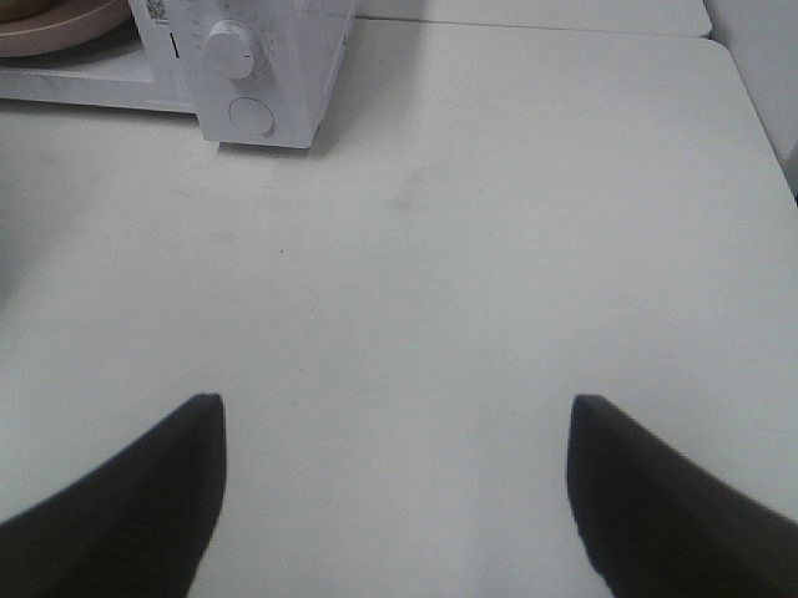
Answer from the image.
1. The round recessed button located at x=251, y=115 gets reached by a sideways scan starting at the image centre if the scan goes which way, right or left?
left
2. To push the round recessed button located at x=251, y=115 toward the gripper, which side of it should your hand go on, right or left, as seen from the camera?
left
